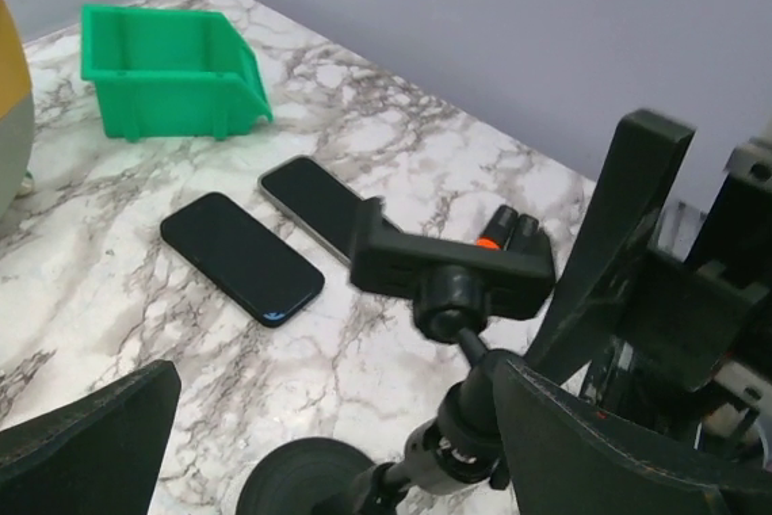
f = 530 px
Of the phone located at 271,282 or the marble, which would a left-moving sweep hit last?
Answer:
the marble
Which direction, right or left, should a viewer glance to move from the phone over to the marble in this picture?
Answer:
left
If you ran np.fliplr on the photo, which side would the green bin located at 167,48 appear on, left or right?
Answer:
right
